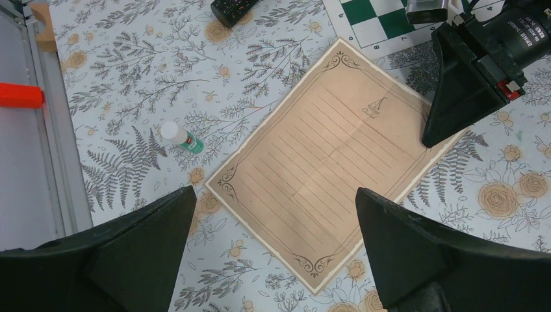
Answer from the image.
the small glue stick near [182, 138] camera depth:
29.6 centimetres
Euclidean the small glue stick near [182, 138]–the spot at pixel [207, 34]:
18.6 centimetres
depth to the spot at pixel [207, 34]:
39.8 centimetres
